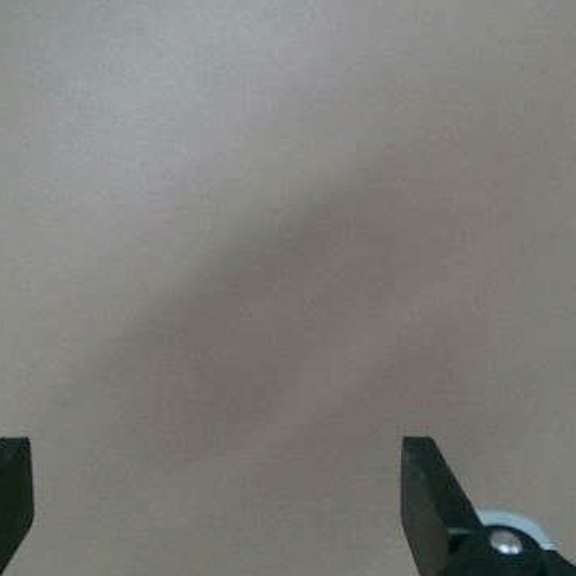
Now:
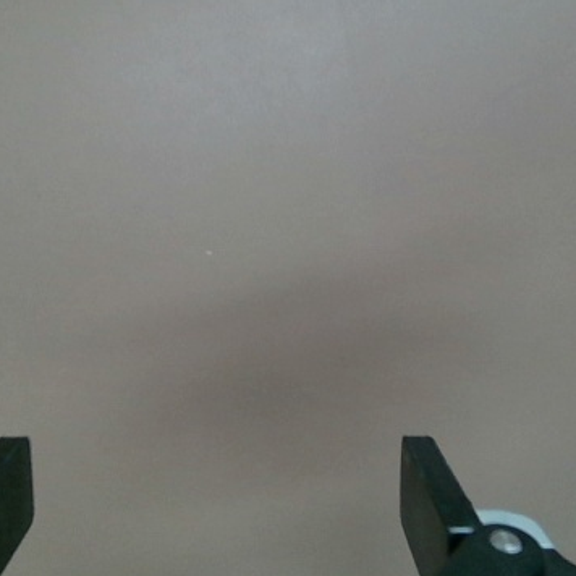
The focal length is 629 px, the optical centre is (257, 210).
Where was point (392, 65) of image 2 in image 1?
[399, 27]
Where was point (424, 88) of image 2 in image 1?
[445, 37]
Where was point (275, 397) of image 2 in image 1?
hidden
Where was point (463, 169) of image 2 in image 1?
[523, 107]
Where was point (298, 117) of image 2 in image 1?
[320, 131]
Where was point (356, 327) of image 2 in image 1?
[479, 329]
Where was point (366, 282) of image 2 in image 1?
[469, 277]
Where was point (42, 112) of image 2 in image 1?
[26, 255]
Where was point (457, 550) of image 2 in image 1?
on the gripper
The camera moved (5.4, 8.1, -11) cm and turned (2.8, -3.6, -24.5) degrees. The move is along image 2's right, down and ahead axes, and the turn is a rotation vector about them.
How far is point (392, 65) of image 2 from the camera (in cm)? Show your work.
Same point in image 1: (399, 27)
Lens distortion: small
Corrected for the turn = (399, 27) rotated by (-2.8, 3.6, 24.5) degrees = (496, 140)
Parallax in x = 496 − 392 = 104 px
Pixels from centre = 496 − 257 = 239 px
Depth = (focal length × move right − pixels from centre × move ahead) ÷ parallax = (629 × 5.4 − 239 × (-11)) ÷ 104 = (3396.6 − (-2629)) ÷ 104 = 6025.6 ÷ 104 = 57.9 cm
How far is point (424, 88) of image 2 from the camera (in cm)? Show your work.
Same point in image 1: (445, 37)
Lens distortion: small
Corrected for the turn = (445, 37) rotated by (-2.8, 3.6, 24.5) degrees = (536, 168)
Parallax in x = 536 − 424 = 112 px
Pixels from centre = 536 − 257 = 279 px
Depth = (focal length × move right − pixels from centre × move ahead) ÷ parallax = (629 × 5.4 − 279 × (-11)) ÷ 112 = (3396.6 − (-3069)) ÷ 112 = 6465.6 ÷ 112 = 57.7 cm
